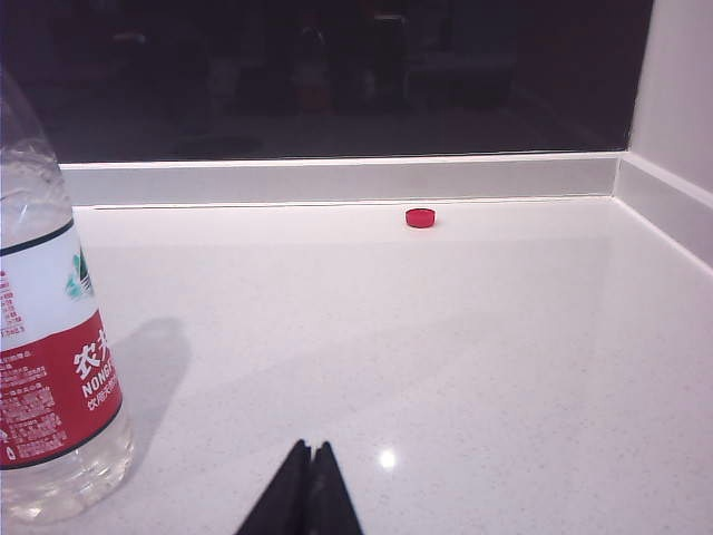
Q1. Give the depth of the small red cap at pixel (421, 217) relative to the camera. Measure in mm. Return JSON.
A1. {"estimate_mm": 555}

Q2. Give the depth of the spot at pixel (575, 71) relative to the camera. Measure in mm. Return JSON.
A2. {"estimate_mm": 588}

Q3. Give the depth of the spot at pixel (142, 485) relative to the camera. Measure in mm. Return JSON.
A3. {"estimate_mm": 241}

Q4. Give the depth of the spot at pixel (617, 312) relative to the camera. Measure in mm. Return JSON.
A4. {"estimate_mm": 378}

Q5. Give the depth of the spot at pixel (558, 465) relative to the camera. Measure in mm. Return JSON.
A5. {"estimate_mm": 247}

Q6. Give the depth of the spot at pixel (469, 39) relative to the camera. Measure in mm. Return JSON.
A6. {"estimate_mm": 578}

